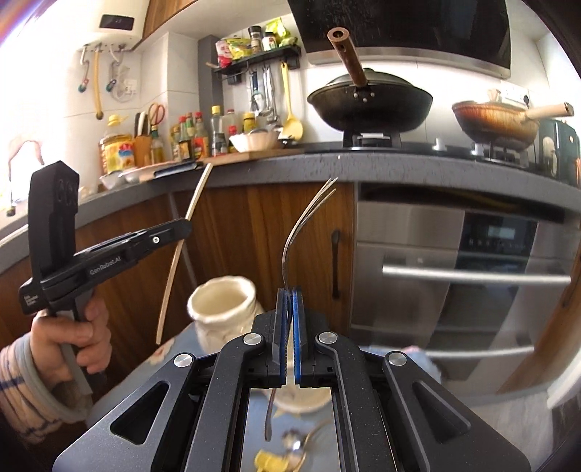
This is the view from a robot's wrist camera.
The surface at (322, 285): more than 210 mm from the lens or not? Yes.
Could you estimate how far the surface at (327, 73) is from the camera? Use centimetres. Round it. I'd say 75 cm.
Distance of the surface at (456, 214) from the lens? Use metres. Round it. Estimated at 0.31 m.
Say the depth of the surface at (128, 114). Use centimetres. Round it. 70 cm, roughly.
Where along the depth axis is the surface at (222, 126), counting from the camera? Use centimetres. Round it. Depth: 83 cm.
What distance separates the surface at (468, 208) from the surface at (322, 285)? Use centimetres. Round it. roughly 34 cm
